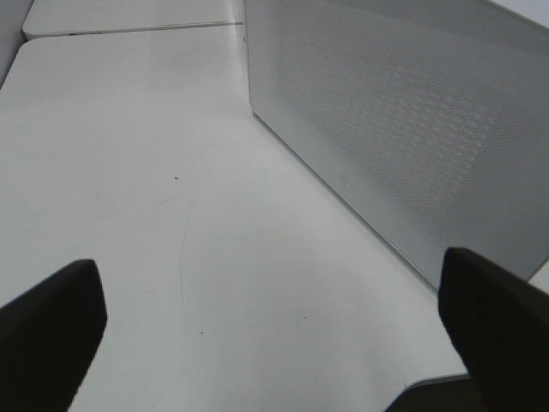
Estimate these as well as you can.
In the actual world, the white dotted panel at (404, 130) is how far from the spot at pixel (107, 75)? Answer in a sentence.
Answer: Going straight from the white dotted panel at (404, 130) to the spot at pixel (107, 75) covers 45.8 centimeters.
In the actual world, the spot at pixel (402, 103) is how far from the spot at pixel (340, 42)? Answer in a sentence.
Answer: Going straight from the spot at pixel (402, 103) to the spot at pixel (340, 42) covers 7.3 centimeters.
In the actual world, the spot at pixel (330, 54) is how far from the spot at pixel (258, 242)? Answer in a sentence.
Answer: Going straight from the spot at pixel (330, 54) to the spot at pixel (258, 242) covers 18.9 centimeters.
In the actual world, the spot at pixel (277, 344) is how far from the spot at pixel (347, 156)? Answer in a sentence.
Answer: Going straight from the spot at pixel (277, 344) to the spot at pixel (347, 156) covers 18.1 centimeters.
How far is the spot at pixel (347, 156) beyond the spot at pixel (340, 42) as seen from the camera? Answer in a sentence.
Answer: The spot at pixel (347, 156) is more remote from the camera than the spot at pixel (340, 42) by 6.5 centimeters.
